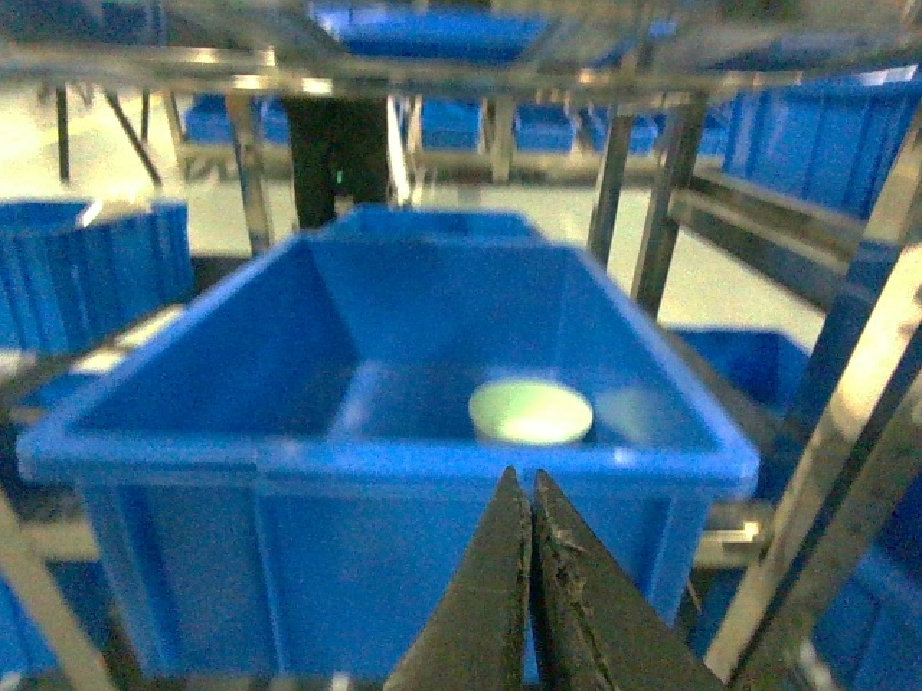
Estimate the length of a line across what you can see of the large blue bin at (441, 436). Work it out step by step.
True size: about 34.2 cm
Edge pixels: (88, 506), (700, 385)
Size in the image = sqrt((700 - 88)^2 + (506 - 385)^2) = 624 px
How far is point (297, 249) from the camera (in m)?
0.66
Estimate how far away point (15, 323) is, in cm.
75.1
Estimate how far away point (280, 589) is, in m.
0.31
